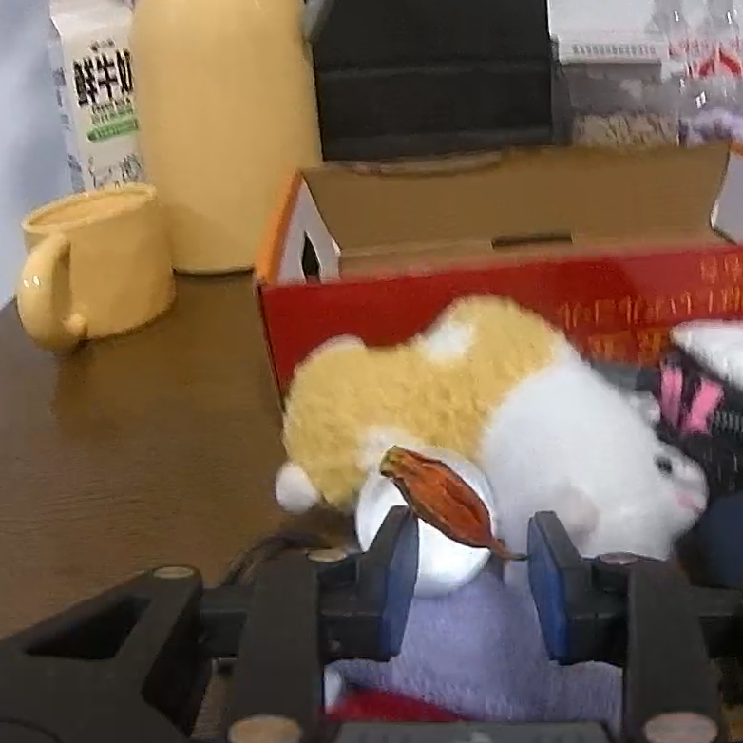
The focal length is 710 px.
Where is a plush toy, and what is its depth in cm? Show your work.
Pixel: (492, 389)
Edges: (290, 385), (685, 456)
Apparent span = √((685 − 290)² + (456 − 385)²) = 401 px
True span ≈ 12.9 cm
Distance from the camera = focal length × true span / apparent span = 710 × 12.9 / 401 = 22.8 cm
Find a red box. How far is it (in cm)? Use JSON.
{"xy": [651, 273], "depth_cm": 28.5}
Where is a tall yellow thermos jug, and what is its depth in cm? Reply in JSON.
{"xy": [223, 28], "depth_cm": 42.3}
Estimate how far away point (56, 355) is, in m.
0.384
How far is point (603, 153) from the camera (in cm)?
48.8
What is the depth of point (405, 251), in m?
0.497
